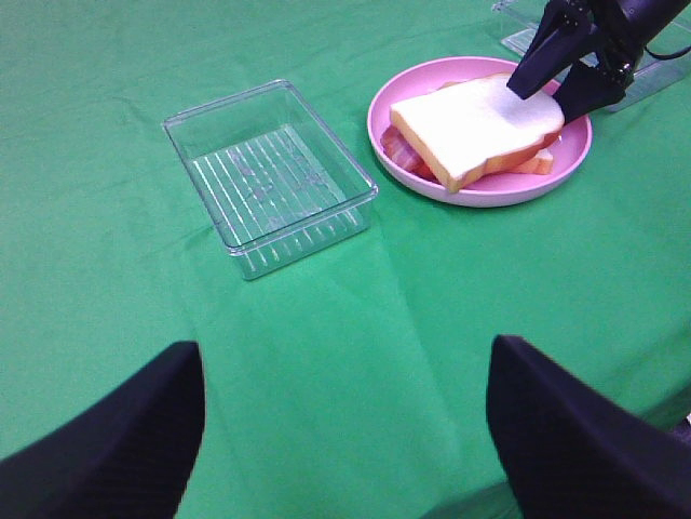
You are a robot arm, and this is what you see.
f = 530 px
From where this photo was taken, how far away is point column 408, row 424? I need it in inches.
14 inches
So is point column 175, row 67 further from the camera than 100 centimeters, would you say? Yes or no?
No
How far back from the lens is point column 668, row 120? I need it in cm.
55 centimeters
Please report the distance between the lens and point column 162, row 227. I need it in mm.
484 millimeters
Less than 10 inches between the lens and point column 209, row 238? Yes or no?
No
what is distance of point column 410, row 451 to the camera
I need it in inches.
14 inches
